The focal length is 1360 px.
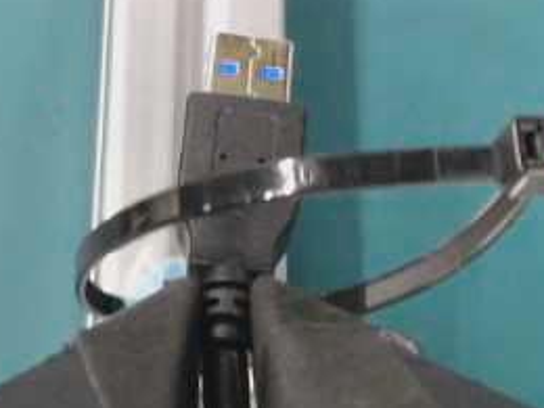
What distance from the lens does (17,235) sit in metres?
0.236

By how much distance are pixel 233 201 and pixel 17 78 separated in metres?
0.097

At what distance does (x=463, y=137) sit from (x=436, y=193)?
14 mm

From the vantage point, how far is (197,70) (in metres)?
0.229

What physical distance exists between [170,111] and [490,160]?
78mm

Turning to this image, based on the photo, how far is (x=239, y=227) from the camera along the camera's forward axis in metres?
0.164

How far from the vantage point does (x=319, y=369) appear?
0.110m

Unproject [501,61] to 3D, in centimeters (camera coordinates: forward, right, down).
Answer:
(27.4, 4.5, -2.8)

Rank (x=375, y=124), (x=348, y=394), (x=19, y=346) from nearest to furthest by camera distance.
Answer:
(x=348, y=394)
(x=19, y=346)
(x=375, y=124)

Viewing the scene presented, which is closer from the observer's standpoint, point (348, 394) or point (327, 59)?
point (348, 394)

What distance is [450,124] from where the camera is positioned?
0.265m

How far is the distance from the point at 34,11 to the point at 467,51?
85 mm

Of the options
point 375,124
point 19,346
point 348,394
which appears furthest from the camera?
point 375,124

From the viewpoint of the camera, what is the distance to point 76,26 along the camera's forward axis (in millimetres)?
258

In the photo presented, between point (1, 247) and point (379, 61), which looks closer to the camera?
point (1, 247)

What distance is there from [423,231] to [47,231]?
0.227 feet

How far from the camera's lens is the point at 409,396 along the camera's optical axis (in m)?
0.100

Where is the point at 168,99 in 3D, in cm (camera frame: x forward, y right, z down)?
(22.3, -1.7, -1.7)

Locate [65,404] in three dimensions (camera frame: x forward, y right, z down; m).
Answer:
(0.099, -0.015, 0.015)

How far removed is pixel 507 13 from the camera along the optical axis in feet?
0.919

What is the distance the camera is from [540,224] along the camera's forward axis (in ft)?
0.849

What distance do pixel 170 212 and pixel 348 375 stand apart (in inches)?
2.31

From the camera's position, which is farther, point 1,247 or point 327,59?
point 327,59
